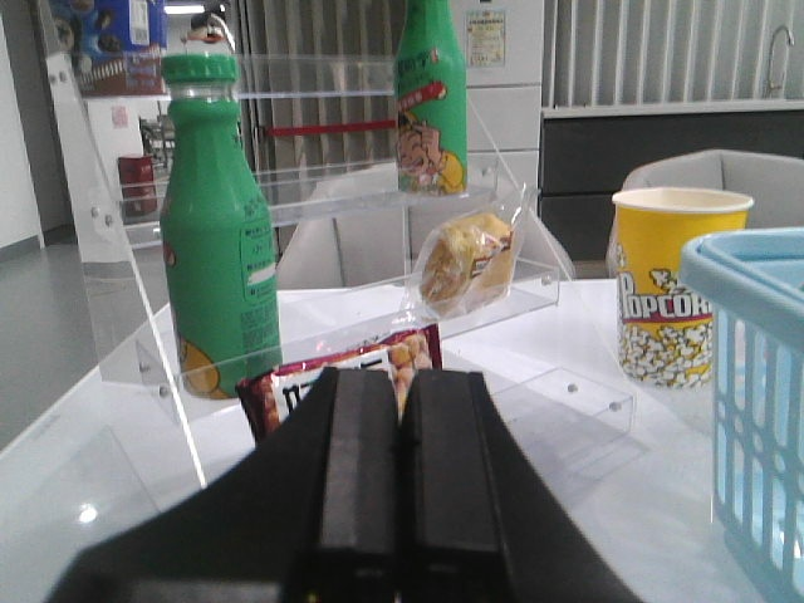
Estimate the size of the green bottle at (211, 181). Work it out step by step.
Actual span ~ 20.1 cm
Edges: (199, 54), (233, 396)
Span in pixels = sqrt((233 - 199)**2 + (396 - 54)**2) = 344 px
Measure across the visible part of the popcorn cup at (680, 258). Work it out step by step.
Actual span ~ 19.7 cm
Edges: (676, 387), (683, 189)
Span in pixels = sqrt((683 - 676)**2 + (387 - 189)**2) = 198 px
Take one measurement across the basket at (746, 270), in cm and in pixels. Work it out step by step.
Actual span ~ 20.4 cm
Edges: (741, 231), (741, 564)
Span in pixels = 564 - 231 = 333 px
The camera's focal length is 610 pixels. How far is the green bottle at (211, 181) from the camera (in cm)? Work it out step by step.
Distance = focal length * actual span / span in pixels = 610 * 20.1 / 344 = 35.6 cm
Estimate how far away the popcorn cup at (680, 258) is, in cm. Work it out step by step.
Distance = focal length * actual span / span in pixels = 610 * 19.7 / 198 = 60.7 cm
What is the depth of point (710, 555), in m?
0.386
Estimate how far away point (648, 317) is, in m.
0.589
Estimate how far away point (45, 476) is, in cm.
49.0
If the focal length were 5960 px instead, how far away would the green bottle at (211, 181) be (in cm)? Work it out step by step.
Distance = focal length * actual span / span in pixels = 5960 * 20.1 / 344 = 348.2 cm
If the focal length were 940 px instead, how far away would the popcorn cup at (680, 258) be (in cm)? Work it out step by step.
Distance = focal length * actual span / span in pixels = 940 * 19.7 / 198 = 93.5 cm
